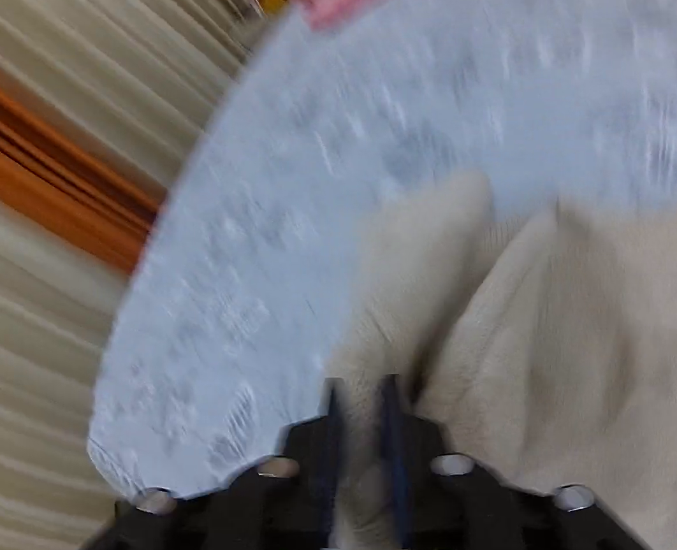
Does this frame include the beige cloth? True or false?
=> True.
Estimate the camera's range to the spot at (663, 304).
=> Roughly 0.184 m.
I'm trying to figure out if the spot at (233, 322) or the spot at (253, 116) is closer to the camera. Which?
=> The spot at (233, 322).
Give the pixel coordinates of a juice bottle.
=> I can't find the juice bottle in this picture.
